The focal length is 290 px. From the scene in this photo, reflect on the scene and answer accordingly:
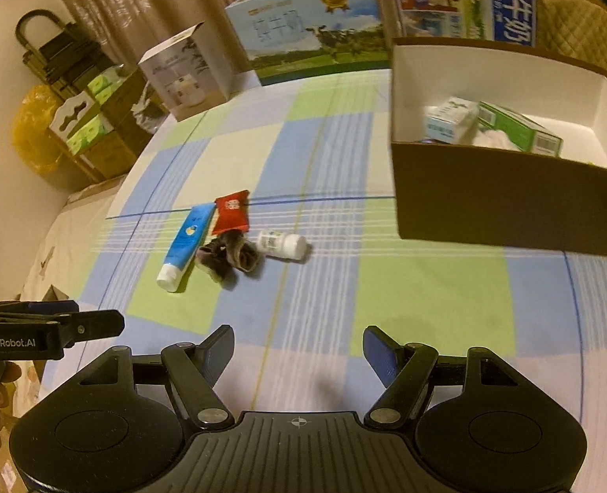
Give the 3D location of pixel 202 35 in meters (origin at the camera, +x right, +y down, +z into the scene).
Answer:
(-0.203, -0.437, 0.467)

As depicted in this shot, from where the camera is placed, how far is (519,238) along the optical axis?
22.3 centimetres

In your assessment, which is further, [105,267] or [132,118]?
[132,118]

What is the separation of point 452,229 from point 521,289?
0.089 metres

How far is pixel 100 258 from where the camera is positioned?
42.4 centimetres

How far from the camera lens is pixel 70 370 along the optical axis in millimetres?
309

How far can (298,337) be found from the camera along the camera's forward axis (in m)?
0.257

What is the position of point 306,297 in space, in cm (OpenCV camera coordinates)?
(0.3, 4.8, 27.7)

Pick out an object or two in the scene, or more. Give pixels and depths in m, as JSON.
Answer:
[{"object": "white cap", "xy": [169, 277], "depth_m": 0.312}, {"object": "red sachet", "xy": [230, 210], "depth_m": 0.351}, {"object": "white product box", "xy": [188, 74], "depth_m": 0.500}, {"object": "dark fuzzy scrunchie", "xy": [228, 254], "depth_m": 0.292}]

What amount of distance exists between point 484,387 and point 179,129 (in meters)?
0.676

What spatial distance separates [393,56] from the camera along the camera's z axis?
0.283 m

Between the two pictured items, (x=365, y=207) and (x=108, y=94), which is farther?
(x=108, y=94)

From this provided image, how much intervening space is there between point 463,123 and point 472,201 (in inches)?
5.34

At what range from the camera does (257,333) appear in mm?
270

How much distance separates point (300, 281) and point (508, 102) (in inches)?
15.44

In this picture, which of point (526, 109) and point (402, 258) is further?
point (526, 109)

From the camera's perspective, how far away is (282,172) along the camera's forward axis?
1.270 ft

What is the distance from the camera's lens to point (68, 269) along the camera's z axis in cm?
94.2
